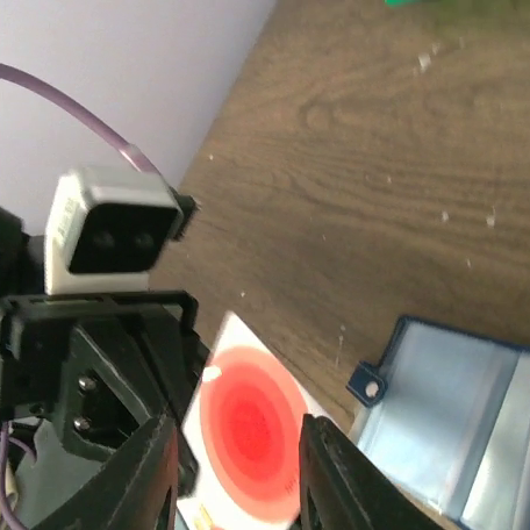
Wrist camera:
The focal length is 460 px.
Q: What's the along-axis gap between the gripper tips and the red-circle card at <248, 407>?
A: About 4.1 centimetres.
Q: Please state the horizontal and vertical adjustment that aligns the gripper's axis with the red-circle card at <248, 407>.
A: 0.3 centimetres right / 2.6 centimetres down.
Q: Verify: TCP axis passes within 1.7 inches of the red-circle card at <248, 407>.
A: Yes.
